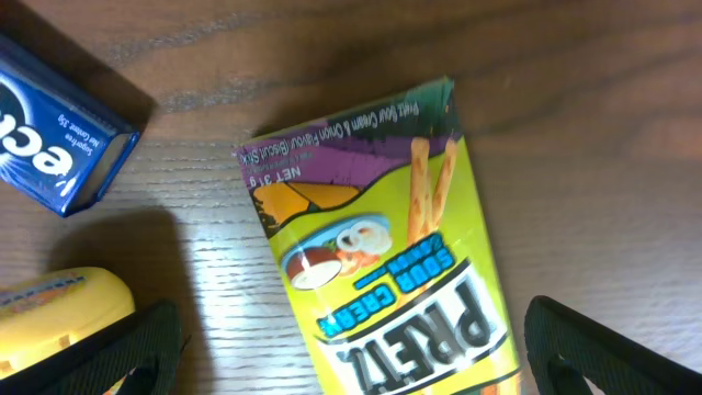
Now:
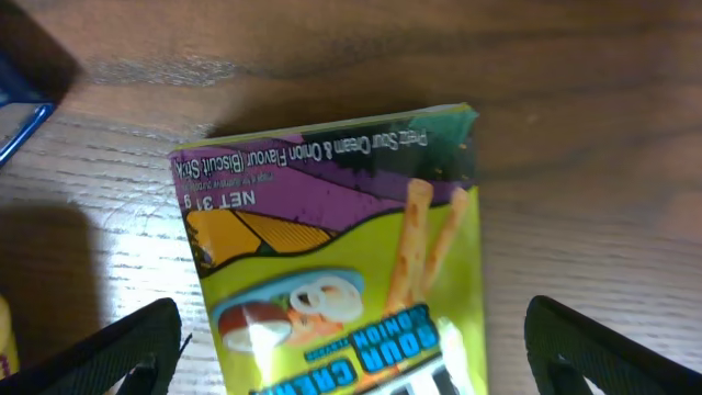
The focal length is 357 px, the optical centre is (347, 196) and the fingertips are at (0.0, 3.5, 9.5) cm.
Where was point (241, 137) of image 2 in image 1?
[283, 129]
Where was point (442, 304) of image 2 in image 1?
[452, 230]
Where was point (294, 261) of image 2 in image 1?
[335, 213]
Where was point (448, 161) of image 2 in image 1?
[436, 122]
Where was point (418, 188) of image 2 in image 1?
[418, 144]
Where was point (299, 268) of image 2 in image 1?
[340, 218]
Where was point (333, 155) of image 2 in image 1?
[352, 131]
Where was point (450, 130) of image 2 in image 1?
[435, 98]
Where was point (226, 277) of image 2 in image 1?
[287, 232]
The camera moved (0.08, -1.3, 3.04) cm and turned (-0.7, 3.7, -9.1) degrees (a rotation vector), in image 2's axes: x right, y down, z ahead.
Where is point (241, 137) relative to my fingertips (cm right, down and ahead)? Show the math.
Match in image 1: (283, 129)
Lens distortion: small
With the camera's turn undone = (283, 129) rotated by (0.7, -3.7, 9.1) degrees = (271, 112)
Parallax in x = 271 - 241 = 30 px
Pixels from centre = 271 - 347 = -76 px
Depth = (focal length * move right - pixels from centre * move ahead) / parallax = (357 * 0.08 - (-76) * 3.04) / 30 = (28.56 - (-231.04)) / 30 = 259.6 / 30 = 8.7 cm
Right of the camera = (x - centre x) * depth / focal length = (241 - 347) * 8.7 / 357 = -2.6 cm
Down from the camera = (y - centre y) * depth / focal length = (137 - 196) * 8.7 / 357 = -1.4 cm
From the fingertips = (right, down, depth) - fingertips = (-2.6, -1.4, 8.7) - (0.0, 3.5, 9.5) = (-2.6, -4.9, -0.8) cm
Between the fingers? no
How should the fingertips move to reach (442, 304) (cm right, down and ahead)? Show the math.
Match in image 1: (452, 230)
Lens distortion: small
With the camera's turn undone = (452, 230) rotated by (0.7, -3.7, 9.1) degrees = (421, 239)
Parallax in y = 239 - 304 = -65 px
Pixels from centre = 239 - 196 = 43 px
Depth = (focal length * move down - pixels from centre * move ahead) / parallax = (357 * (-1.3) - 43 * 3.04) / (-65) = (-464.1 - 130.72) / (-65) = -594.82 / (-65) = 9.2 cm
Right of the camera = (x - centre x) * depth / focal length = (442 - 347) * 9.2 / 357 = 2.4 cm
Down from the camera = (y - centre y) * depth / focal length = (304 - 196) * 9.2 / 357 = 2.8 cm
From the fingertips = (right, down, depth) - fingertips = (2.4, 2.8, 9.2) - (0.0, 3.5, 9.5) = (2.4, -0.7, -0.3) cm
Between the fingers? maybe
